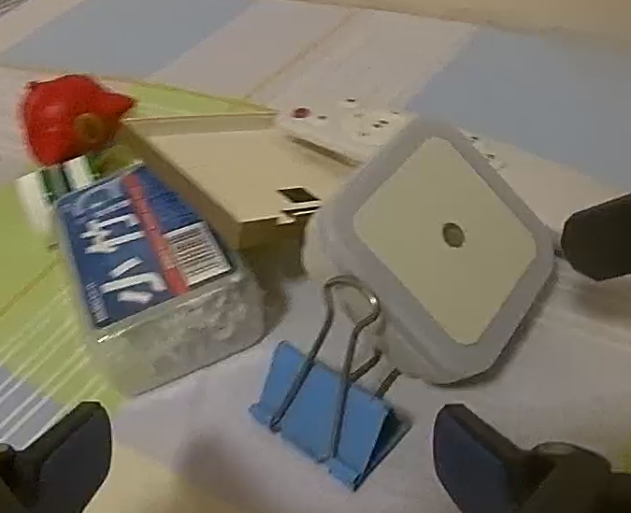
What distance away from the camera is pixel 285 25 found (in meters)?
0.40

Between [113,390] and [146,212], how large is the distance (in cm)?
6.2

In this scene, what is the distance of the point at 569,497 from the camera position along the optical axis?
8.5cm

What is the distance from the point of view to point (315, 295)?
241 mm

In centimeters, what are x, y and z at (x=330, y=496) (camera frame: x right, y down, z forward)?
(0.5, 6.6, 18.5)

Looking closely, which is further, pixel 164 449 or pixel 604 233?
pixel 164 449

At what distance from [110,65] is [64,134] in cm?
12.6

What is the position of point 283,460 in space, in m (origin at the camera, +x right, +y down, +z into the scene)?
(-0.009, 0.059, 0.196)

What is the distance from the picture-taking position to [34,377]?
229mm

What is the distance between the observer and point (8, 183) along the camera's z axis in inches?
12.55

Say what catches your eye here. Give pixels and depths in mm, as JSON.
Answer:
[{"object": "blue metal binder clip", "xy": [328, 407], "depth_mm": 190}]

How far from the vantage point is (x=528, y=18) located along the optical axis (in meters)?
0.36

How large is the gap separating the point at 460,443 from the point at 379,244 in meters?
0.07

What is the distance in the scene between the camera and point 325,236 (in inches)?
7.19

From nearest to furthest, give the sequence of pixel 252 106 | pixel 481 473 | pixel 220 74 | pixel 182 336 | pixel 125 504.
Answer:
pixel 481 473 → pixel 125 504 → pixel 182 336 → pixel 252 106 → pixel 220 74

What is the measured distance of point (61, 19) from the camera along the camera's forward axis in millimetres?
465

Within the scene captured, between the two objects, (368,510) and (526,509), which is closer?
(526,509)

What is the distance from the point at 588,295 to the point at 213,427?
0.13 meters
